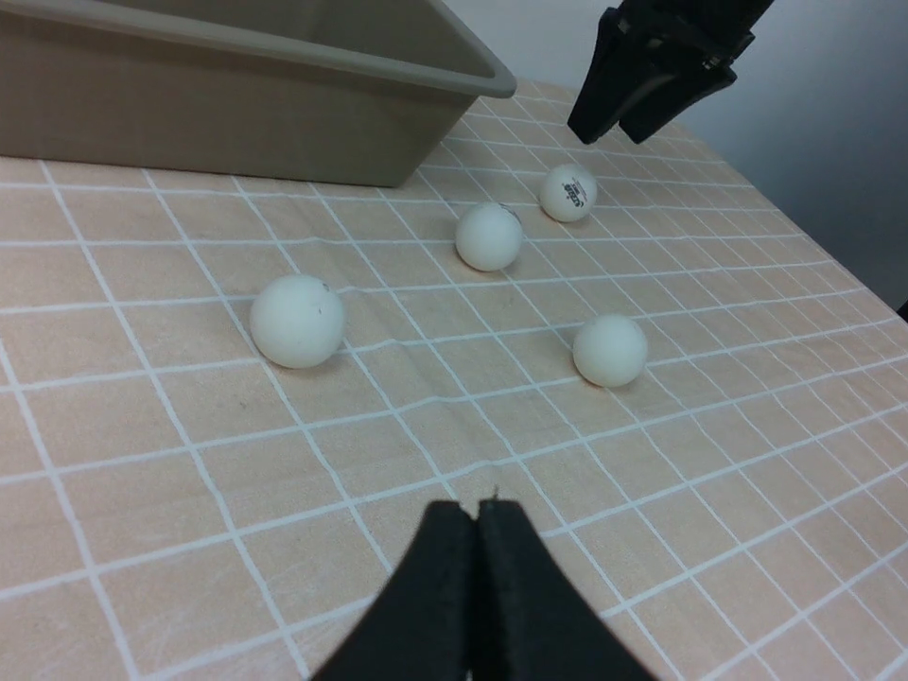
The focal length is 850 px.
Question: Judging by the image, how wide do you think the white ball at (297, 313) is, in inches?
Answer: 1.5 in

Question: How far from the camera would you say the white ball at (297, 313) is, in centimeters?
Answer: 33.8 cm

